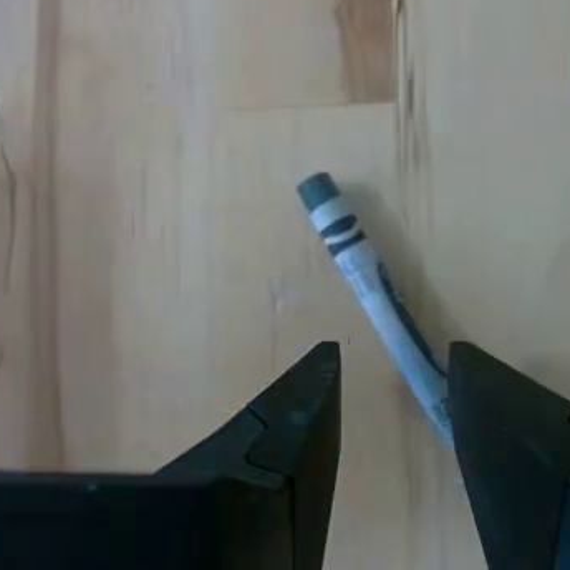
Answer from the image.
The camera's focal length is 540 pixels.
> How much more must the gripper move forward for its fingers to be level with the crayon located at (365,280)? Tell me briefly.
Around 11 mm to go.
> What's the sideways correction so the jaws line up with the crayon located at (365,280)? Tell me briefly.
About 7 mm to the left, I think.
